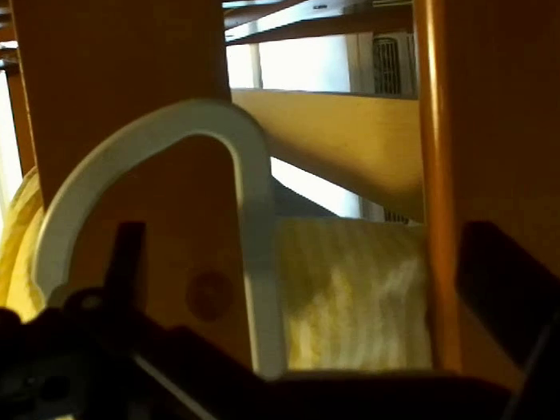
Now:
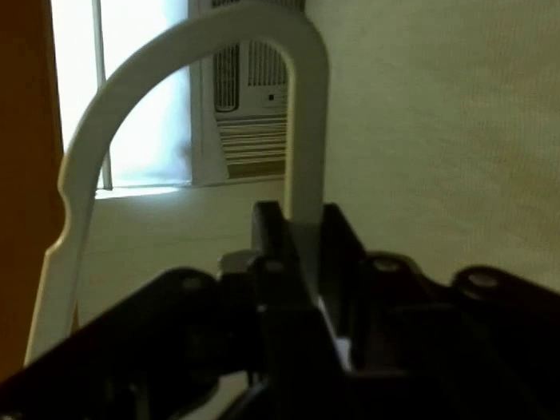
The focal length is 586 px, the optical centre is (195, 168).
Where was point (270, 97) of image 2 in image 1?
hidden
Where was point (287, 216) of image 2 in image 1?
on the gripper
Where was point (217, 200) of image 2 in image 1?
hidden
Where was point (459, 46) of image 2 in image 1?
out of view
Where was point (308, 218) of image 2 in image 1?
on the gripper
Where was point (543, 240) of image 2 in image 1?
out of view
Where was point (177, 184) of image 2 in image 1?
hidden
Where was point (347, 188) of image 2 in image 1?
hidden
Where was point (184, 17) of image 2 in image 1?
hidden
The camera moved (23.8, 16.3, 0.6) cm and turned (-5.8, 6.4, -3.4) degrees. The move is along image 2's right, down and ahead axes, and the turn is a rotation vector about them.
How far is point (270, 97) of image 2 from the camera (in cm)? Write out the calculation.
In image 1: hidden, so can't triangulate
Depth by eye ≈ 146.8 cm
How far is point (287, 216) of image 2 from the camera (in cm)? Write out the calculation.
In image 1: it moves with the camera, so can't triangulate
Depth by eye ≈ 15.5 cm
